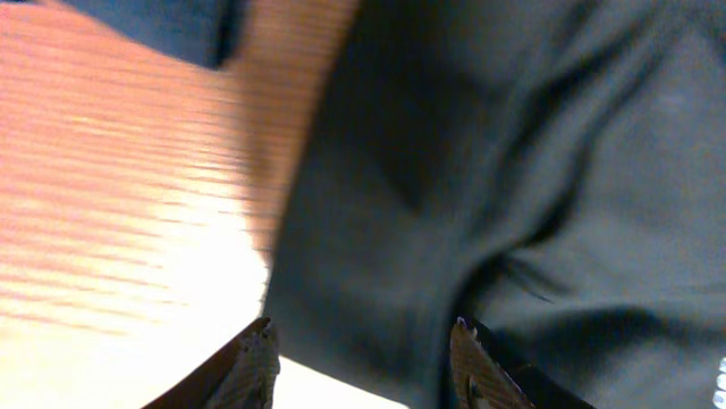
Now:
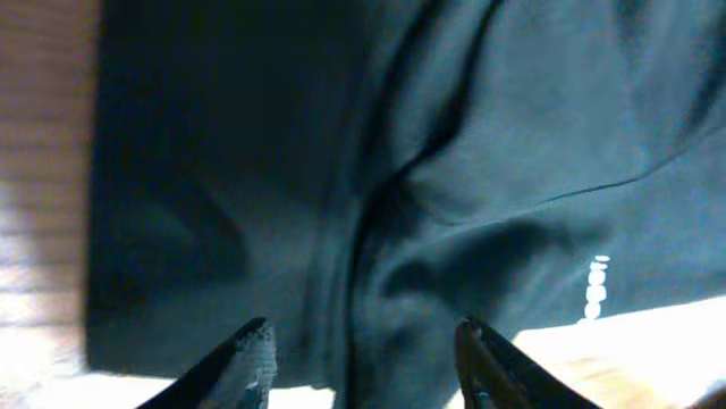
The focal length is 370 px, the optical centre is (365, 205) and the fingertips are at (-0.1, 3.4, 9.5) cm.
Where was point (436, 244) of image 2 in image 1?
[528, 312]
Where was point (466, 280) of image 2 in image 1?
[555, 348]
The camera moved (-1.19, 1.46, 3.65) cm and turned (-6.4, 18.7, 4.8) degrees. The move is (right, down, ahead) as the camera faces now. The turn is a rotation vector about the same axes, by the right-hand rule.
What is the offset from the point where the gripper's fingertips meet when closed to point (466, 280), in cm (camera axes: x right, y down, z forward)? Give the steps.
Same point in image 1: (555, 348)
Lens distortion: small
Without the rotation = (555, 348) rotated by (6.4, -18.7, -4.8) degrees = (425, 281)
Parallax in x = 425 - 466 = -41 px
Pixels from centre = 425 - 365 = 60 px
Depth = (focal length * move right - pixels from centre * move ahead) / parallax = (370 * (-1.19) - 60 * 3.65) / (-41) = (-440.3 - 219) / (-41) = -659.3 / (-41) = 16.1 cm
Right of the camera = (x - centre x) * depth / focal length = (466 - 365) * 16.1 / 370 = 4.4 cm
Down from the camera = (y - centre y) * depth / focal length = (280 - 205) * 16.1 / 370 = 3.3 cm
Offset = (right, down, depth) - fingertips = (4.4, 3.3, 16.1) - (-0.1, 3.4, 9.5) = (4.5, -0.1, 6.6) cm
Between the fingers? no
